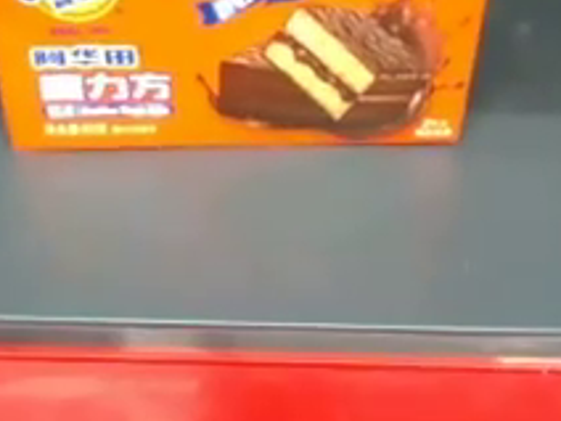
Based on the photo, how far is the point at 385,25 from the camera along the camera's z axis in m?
0.323

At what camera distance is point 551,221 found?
12.44 inches

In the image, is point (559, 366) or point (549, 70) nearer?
point (559, 366)

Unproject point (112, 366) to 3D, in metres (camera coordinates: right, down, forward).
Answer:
(-0.053, 0.049, 0.265)

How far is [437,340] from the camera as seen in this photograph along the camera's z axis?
0.882 ft

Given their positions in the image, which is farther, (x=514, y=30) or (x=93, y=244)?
(x=514, y=30)

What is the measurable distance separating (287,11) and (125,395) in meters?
0.148

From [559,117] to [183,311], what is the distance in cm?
19.4

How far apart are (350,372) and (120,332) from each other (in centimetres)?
7.3

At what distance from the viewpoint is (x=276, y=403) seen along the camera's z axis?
0.272 m

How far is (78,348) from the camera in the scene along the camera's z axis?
0.268 metres

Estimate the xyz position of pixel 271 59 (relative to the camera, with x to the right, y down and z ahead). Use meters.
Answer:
(-0.004, -0.056, 0.327)

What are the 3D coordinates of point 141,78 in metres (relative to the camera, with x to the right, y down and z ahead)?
(-0.053, -0.049, 0.328)

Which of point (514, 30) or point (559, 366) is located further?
point (514, 30)

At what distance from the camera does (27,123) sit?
1.094 ft

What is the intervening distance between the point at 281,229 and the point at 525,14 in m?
0.218

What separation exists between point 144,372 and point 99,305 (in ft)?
0.085

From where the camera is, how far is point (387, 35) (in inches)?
12.78

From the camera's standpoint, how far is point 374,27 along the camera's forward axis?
12.72 inches

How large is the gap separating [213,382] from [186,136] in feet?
0.369

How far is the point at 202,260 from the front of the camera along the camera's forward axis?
29.2 centimetres
